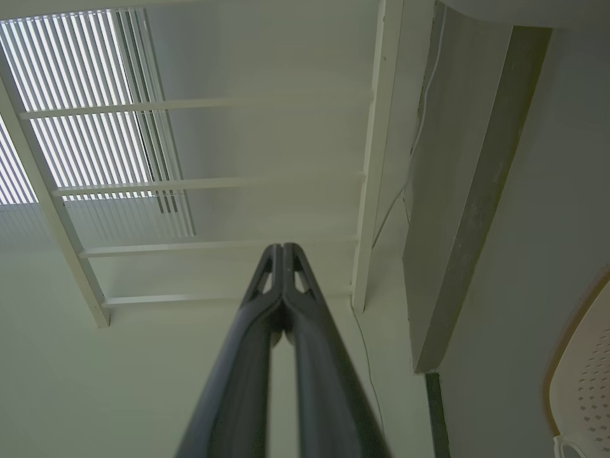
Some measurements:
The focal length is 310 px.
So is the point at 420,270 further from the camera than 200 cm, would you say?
No
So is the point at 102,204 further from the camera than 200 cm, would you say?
No
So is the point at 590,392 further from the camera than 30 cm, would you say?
Yes
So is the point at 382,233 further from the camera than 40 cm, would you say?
Yes
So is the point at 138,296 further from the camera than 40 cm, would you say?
Yes
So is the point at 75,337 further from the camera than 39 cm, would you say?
Yes
